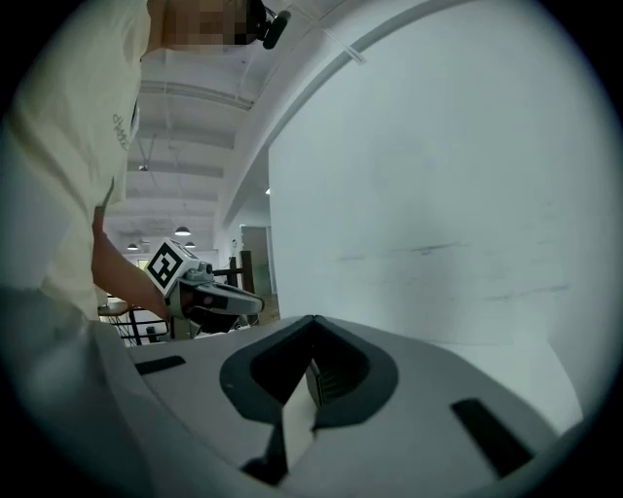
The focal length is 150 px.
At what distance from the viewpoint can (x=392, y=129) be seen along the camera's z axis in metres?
0.39

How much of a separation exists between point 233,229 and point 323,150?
4294 millimetres

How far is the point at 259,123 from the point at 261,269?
164.18 inches

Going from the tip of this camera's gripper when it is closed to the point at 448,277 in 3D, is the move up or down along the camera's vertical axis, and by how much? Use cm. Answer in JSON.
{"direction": "down", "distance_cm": 2.5}

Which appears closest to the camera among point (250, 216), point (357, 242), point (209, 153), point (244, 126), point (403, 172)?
point (403, 172)

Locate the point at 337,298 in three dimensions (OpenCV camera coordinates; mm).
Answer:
(109, 218, 620)

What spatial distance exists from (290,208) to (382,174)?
0.59 metres

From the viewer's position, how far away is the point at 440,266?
0.32 metres

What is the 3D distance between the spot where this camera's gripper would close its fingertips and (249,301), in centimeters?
14.0

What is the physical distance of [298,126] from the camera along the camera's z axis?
0.82m

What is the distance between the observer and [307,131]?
754mm

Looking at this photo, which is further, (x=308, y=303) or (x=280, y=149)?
(x=280, y=149)

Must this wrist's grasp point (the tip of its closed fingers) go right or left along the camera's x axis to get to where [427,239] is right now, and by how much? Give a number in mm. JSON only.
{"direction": "right", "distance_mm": 329}

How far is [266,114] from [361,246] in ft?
5.48

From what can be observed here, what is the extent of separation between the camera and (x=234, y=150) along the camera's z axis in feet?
7.92

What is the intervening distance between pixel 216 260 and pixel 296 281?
5.91 metres

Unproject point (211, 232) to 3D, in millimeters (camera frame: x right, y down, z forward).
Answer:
(-4055, -622, 5248)

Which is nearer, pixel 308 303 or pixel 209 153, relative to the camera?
pixel 308 303

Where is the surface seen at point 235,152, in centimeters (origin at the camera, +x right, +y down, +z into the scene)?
(-146.3, -182.7, 231.0)

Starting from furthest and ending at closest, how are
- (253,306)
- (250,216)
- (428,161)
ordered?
(250,216) > (428,161) > (253,306)

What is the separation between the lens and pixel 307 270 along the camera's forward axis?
0.79m

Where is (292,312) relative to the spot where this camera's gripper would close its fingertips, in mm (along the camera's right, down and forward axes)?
(-124, 374, 816)

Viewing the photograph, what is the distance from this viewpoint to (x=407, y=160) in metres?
0.37

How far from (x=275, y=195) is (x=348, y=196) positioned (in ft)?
2.22

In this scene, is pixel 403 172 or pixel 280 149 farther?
pixel 280 149

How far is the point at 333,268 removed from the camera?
2.085 feet

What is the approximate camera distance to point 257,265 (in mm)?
4656
